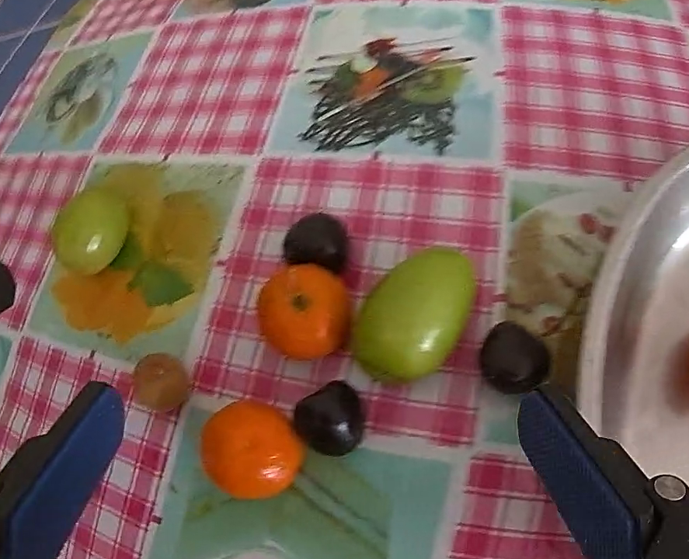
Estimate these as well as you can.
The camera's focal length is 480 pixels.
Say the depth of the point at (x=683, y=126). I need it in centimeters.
19.2
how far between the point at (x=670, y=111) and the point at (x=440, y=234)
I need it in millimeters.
147
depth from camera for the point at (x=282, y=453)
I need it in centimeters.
15.7
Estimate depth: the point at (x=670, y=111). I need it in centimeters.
19.6
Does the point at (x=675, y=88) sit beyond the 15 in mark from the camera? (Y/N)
N.
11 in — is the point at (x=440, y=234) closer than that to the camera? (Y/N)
Y.
